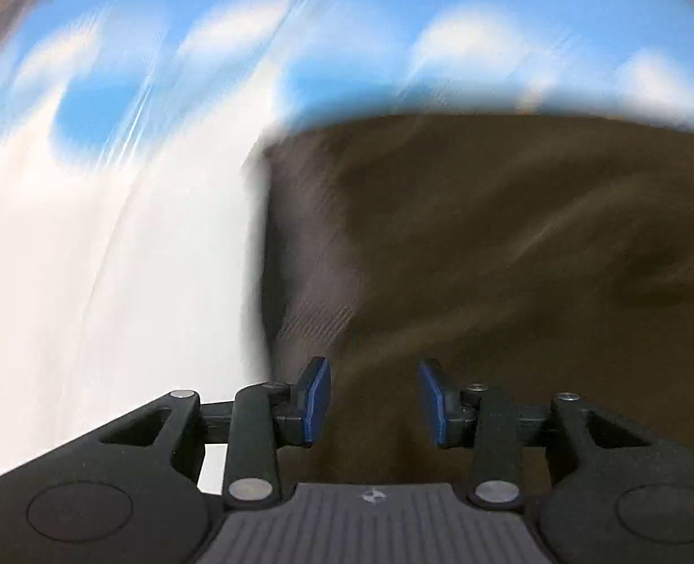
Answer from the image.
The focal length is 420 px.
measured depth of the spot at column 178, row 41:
431 mm
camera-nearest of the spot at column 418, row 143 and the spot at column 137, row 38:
the spot at column 418, row 143
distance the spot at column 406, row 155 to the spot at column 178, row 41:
344 mm
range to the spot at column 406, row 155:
324 mm
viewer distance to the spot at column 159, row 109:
376 mm
